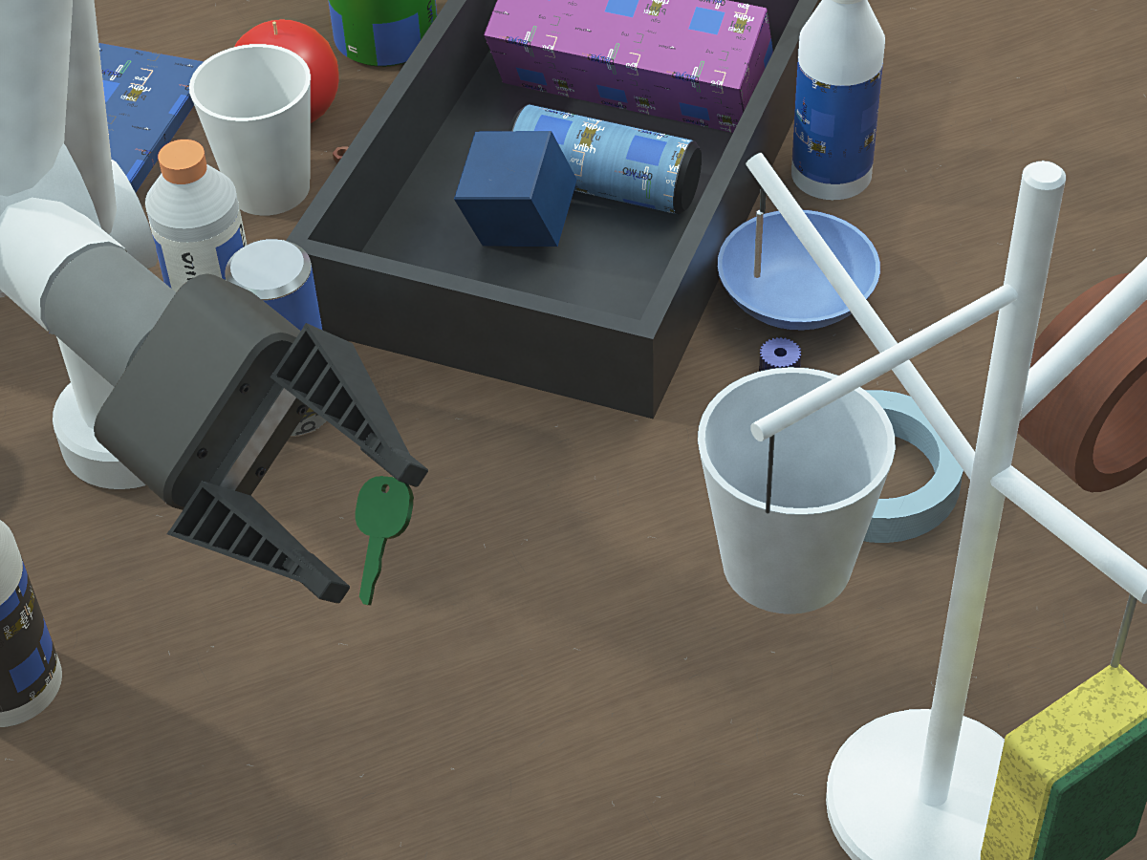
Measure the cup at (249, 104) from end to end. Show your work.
Real size: about 11.9 cm
Opposite edges: (249, 45), (249, 213)
Size in the image = 213 - 45 = 168 px
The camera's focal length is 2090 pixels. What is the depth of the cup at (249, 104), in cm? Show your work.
Depth = focal length * real size / size in the image = 2090 * 11.9 / 168 = 148.0 cm
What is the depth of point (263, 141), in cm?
145.2
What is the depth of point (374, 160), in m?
1.46
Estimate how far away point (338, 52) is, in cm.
163.9
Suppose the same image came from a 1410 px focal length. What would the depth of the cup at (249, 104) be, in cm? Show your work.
Depth = focal length * real size / size in the image = 1410 * 11.9 / 168 = 99.9 cm
